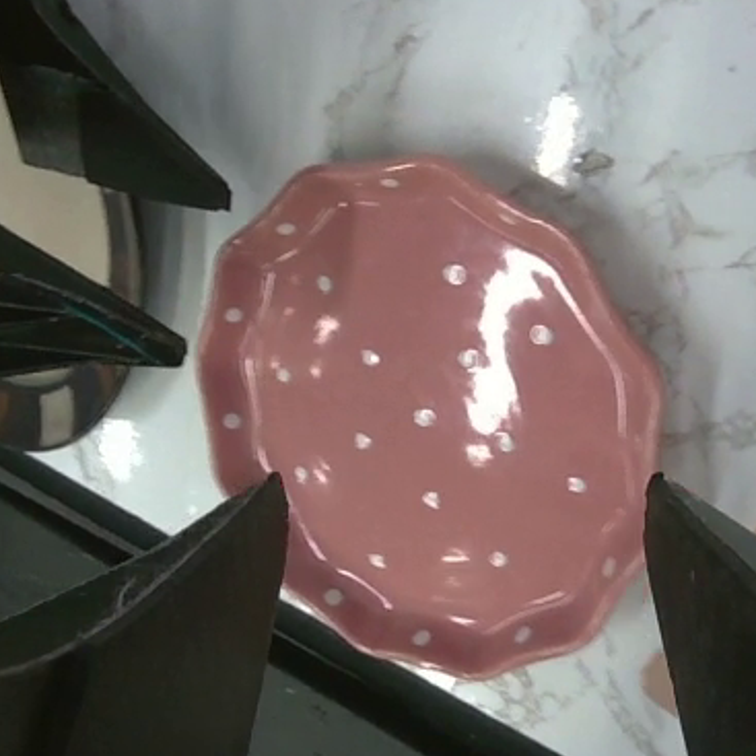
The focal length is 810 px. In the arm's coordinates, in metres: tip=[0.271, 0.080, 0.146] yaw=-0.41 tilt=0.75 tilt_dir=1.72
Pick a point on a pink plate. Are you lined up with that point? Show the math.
Pink plate: at (421, 353)
Spot straight below the gripper: (633, 373)
Error right in the picture ≈ -0.082 m
Error up in the picture ≈ -0.003 m
Picture right, in the arm's axes = (cos(yaw), sin(yaw)) = (cos(-0.41), sin(-0.41)) = (0.917, -0.399)
Picture up, in the arm's axes = (-sin(yaw), cos(yaw)) = (0.399, 0.917)
Move = error right × picture right + error up × picture up = -0.082 × (0.917, -0.399) + (-0.003) × (0.399, 0.917) = (-0.076, 0.030) m
Target = tip + move = (0.271, 0.080) + (-0.076, 0.030) = (0.195, 0.110) m
Length of the move = √((-0.076)² + 0.030²) = 0.082 m
Lined up (within 0.02 m)? 0.082 ≥ 0.02, so no
